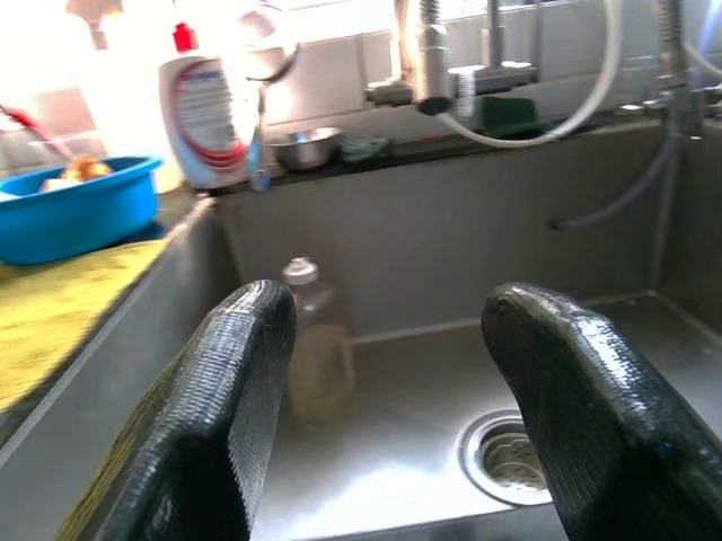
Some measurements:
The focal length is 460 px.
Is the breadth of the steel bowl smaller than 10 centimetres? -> Yep.
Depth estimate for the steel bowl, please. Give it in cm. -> Approx. 48 centimetres.
